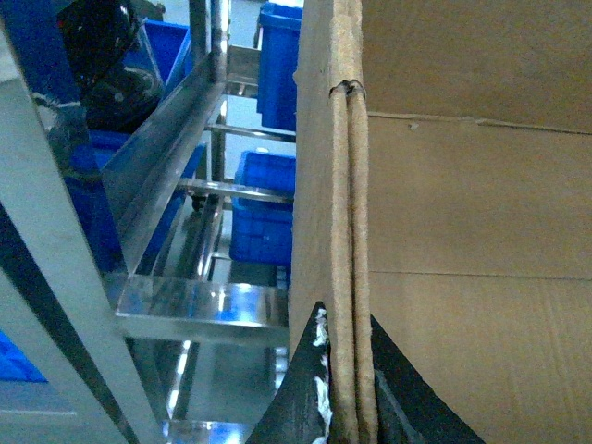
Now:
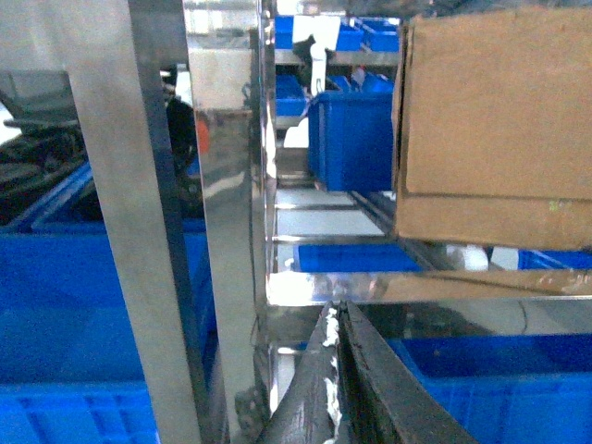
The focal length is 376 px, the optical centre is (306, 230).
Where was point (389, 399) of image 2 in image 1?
on the gripper
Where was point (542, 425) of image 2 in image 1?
hidden
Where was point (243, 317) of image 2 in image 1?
[89, 325]
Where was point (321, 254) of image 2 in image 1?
[270, 164]
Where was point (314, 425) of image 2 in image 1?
on the gripper
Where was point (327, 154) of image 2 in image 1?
[264, 88]
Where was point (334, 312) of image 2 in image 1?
on the gripper
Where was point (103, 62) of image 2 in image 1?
out of view
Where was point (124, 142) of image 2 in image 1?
out of view
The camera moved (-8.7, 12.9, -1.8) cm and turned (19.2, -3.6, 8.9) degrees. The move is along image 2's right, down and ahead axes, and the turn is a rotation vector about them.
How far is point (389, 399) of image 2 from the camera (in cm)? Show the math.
Match in image 1: it moves with the camera, so can't triangulate
Depth ≈ 6.6 cm
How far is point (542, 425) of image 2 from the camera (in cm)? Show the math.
Match in image 1: hidden, so can't triangulate
Depth ≈ 57.1 cm
